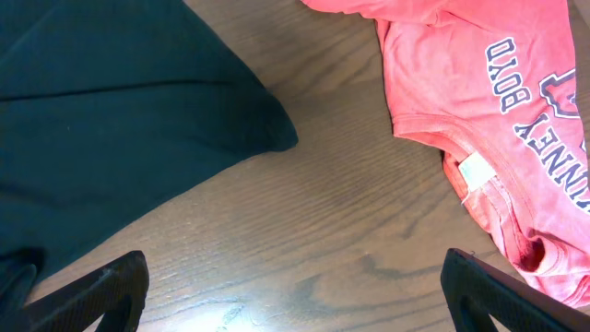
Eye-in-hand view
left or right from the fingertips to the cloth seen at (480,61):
right
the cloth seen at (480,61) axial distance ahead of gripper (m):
0.298
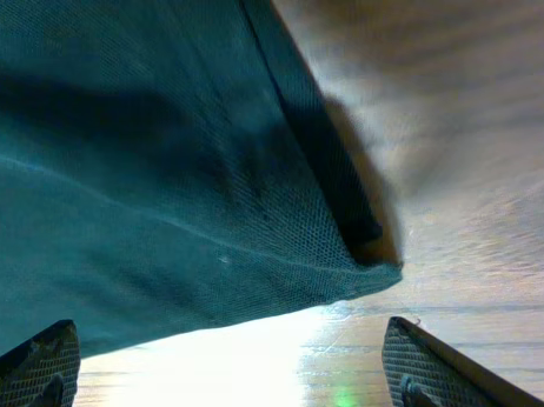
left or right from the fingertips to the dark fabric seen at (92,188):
left
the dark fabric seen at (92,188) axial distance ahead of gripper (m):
0.040
